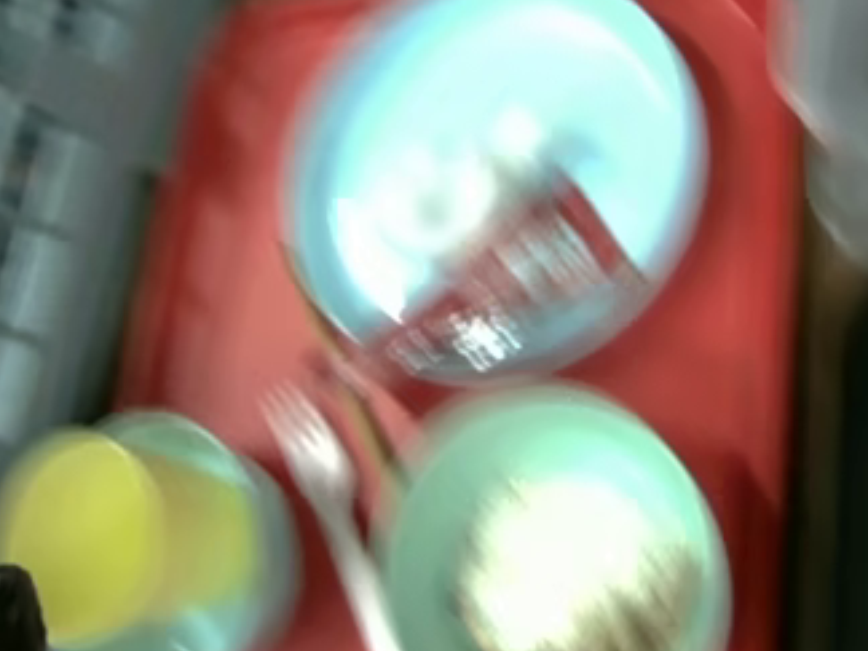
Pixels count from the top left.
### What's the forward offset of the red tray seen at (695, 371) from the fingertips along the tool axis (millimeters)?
221 mm

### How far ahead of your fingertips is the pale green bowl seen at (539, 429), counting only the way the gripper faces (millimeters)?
199 mm

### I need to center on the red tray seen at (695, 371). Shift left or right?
right

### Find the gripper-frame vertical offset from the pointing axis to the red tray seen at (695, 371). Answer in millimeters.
95 mm down

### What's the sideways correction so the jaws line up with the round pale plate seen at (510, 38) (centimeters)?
2.2 cm to the right

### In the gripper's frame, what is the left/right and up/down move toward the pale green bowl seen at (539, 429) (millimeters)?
29 mm to the right / 108 mm down

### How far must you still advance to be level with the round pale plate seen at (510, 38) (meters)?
0.334 m

